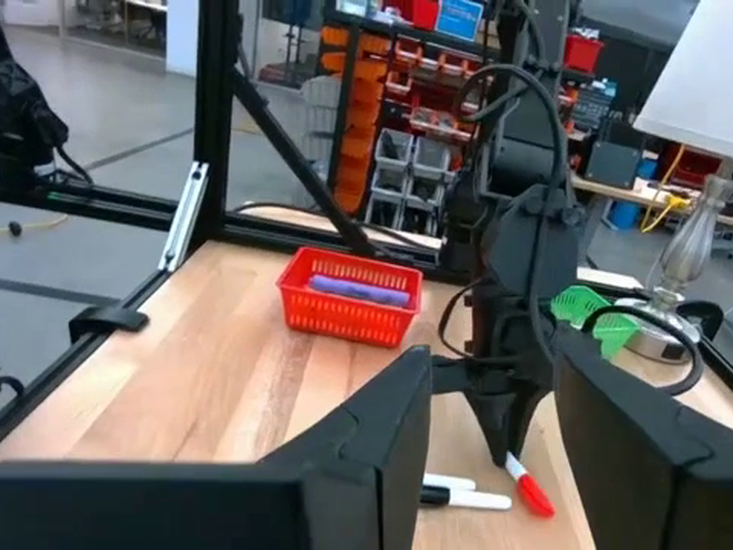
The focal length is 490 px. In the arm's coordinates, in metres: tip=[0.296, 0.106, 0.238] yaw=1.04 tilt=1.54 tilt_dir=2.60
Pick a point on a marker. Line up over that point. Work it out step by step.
Marker: pixel (532, 494)
Spot straight below the gripper: below the image
Error right in the image ≈ 0.108 m
Error up in the image ≈ 0.206 m
Image right, in the arm's axes = (cos(yaw), sin(yaw)) = (cos(1.04), sin(1.04)) = (0.506, 0.862)
Image up, in the arm's axes = (-sin(yaw), cos(yaw)) = (-0.862, 0.506)
Move = error right · image right + error up · image up = 0.108 · (0.506, 0.862) + 0.206 · (-0.862, 0.506) = (-0.123, 0.197) m
Goal = tip + move = (0.296, 0.106) + (-0.123, 0.197) = (0.173, 0.303) m
Length of the move = √((-0.123)² + 0.197²) = 0.232 m
Already lined up (within 0.02 m)? 0.232 ≥ 0.02, so no
